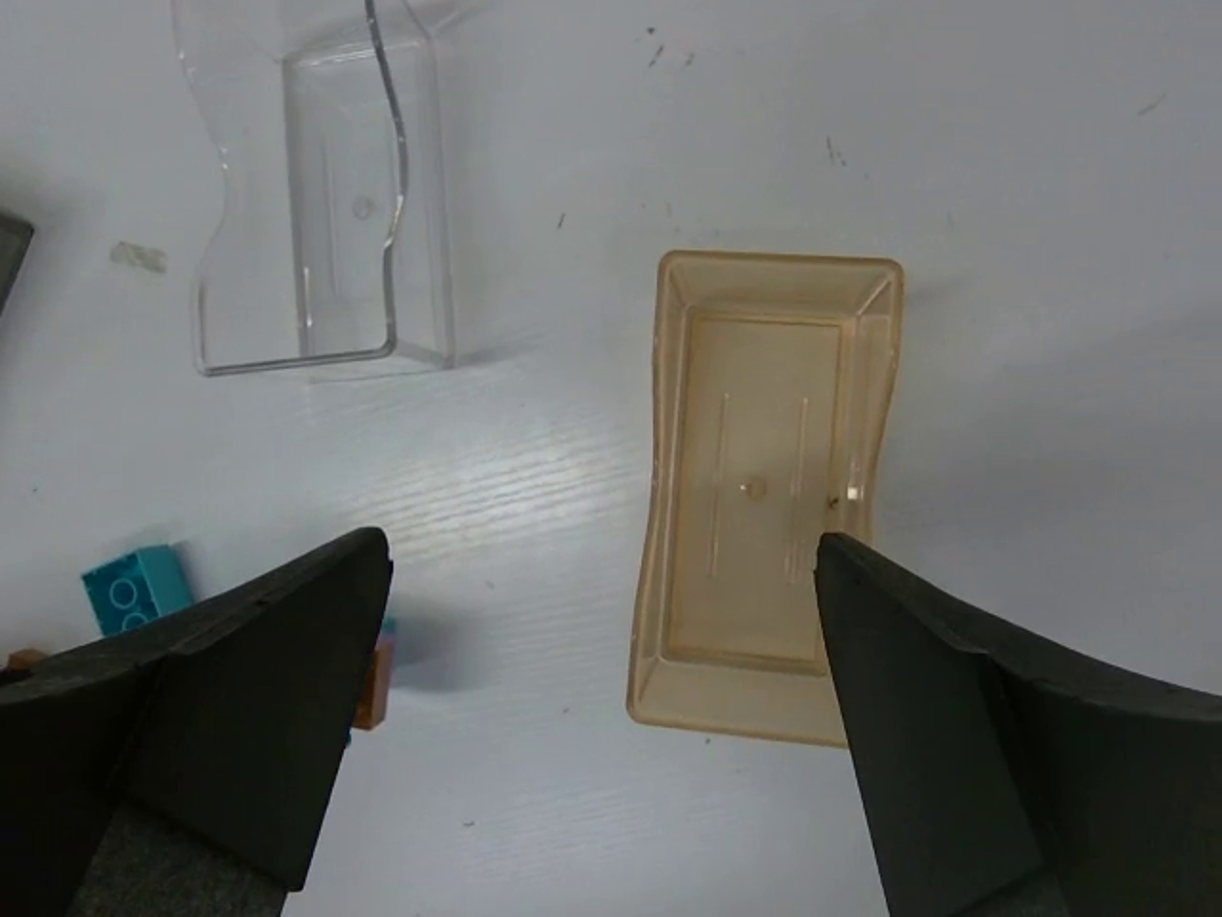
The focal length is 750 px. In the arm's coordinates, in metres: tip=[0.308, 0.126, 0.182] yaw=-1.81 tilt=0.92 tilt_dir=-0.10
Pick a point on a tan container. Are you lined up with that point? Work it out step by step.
Tan container: at (749, 516)
Going straight down, the gripper lands at: (688, 512)
Offset right in the picture ≈ 0.025 m
Offset up in the picture ≈ -0.001 m
Picture right, in the arm's axes = (cos(yaw), sin(yaw)) = (cos(-1.81), sin(-1.81)) = (-0.237, -0.972)
Picture up, in the arm's axes = (-sin(yaw), cos(yaw)) = (0.972, -0.237)
Move = offset right · picture right + offset up · picture up = 0.025 · (-0.237, -0.972) + (-0.001) · (0.972, -0.237) = (-0.007, -0.024) m
Target = tip + move = (0.308, 0.126) + (-0.007, -0.024) = (0.301, 0.102) m
Length of the move = √((-0.007)² + (-0.024)²) = 0.025 m
Lined up (within 0.02 m)? 0.025 ≥ 0.02, so no
